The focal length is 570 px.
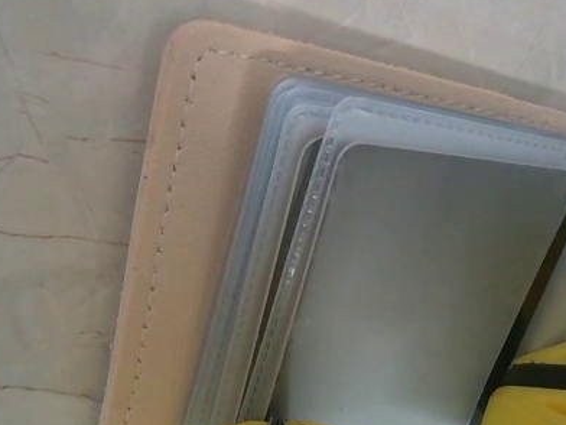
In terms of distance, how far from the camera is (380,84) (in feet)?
0.289

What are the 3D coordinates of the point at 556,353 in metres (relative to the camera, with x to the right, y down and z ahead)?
(0.059, 0.030, 0.121)

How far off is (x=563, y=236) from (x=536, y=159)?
2.1 cm

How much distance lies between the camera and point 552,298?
0.401 ft

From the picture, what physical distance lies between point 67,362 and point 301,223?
4.1 cm

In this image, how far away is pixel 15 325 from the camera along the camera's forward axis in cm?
7.9

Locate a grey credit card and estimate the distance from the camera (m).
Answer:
(425, 278), 0.102 m

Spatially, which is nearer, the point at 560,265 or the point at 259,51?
the point at 259,51

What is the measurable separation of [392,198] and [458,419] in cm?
5.9

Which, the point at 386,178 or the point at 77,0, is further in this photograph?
the point at 386,178

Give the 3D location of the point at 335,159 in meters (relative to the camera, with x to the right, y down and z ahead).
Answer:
(0.008, -0.008, 0.086)

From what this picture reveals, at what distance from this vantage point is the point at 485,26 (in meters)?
0.093

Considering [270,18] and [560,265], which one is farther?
[560,265]

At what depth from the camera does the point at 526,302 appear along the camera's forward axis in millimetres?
118

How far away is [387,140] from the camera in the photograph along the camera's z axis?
0.291ft

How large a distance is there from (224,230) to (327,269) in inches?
0.76

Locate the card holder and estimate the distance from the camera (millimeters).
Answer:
(165, 247), 82 millimeters

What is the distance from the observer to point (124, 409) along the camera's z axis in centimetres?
9.0

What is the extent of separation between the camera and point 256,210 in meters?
0.084
